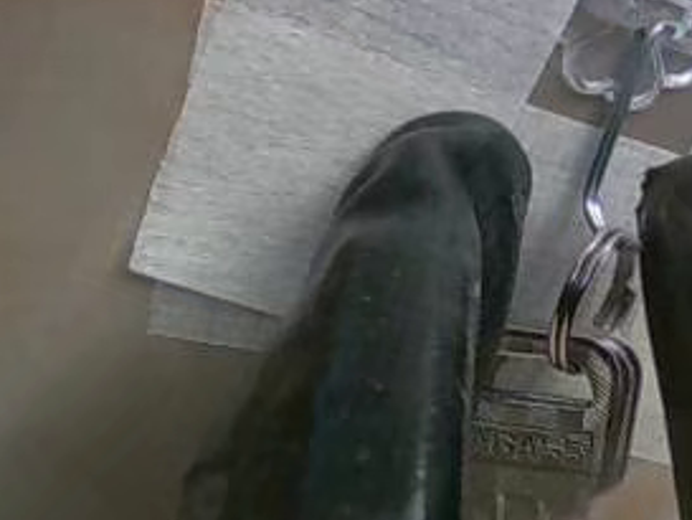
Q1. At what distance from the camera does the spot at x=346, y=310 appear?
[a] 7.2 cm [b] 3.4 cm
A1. a

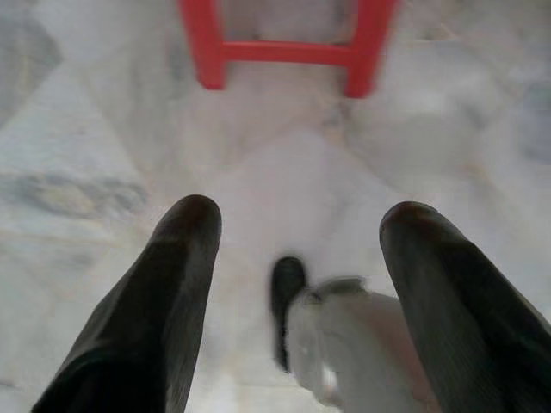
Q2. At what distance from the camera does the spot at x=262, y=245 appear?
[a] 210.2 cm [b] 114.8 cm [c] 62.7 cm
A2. c

